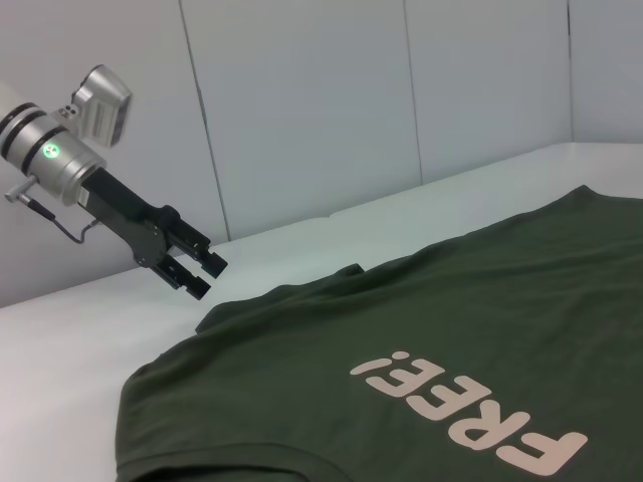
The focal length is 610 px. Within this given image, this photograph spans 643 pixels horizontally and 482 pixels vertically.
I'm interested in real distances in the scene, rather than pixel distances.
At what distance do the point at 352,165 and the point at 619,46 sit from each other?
21.85 inches

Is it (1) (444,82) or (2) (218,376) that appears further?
(1) (444,82)

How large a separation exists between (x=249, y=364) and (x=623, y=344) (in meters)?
0.284

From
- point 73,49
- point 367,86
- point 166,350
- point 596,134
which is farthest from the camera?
point 596,134

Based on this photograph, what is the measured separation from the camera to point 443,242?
71.3cm

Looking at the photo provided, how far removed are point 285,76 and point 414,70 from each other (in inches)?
9.83

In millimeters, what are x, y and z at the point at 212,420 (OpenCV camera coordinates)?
(-80, 123, 424)

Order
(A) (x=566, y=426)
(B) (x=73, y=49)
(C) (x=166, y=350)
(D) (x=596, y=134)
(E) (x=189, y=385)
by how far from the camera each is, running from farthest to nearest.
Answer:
(D) (x=596, y=134) → (B) (x=73, y=49) → (C) (x=166, y=350) → (E) (x=189, y=385) → (A) (x=566, y=426)

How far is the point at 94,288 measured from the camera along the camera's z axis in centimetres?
80.8

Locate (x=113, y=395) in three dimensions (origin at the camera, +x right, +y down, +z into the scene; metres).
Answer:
(-0.178, 0.127, 0.509)

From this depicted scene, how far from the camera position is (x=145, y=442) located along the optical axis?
41.5 cm

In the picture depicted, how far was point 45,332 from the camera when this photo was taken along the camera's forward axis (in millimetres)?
675

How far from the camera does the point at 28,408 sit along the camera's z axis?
51.1 cm

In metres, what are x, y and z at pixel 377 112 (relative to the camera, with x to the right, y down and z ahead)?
(0.086, -0.224, 1.052)

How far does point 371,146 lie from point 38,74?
0.522m

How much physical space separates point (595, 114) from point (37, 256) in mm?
1038

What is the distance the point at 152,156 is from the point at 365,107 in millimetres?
369

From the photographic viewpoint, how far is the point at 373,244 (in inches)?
31.56

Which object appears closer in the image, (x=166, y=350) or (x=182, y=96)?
(x=166, y=350)

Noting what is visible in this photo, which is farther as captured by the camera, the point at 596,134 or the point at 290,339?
the point at 596,134

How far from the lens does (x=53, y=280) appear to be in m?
0.847

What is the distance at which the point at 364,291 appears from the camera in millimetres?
618

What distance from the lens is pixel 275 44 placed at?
94.2 cm
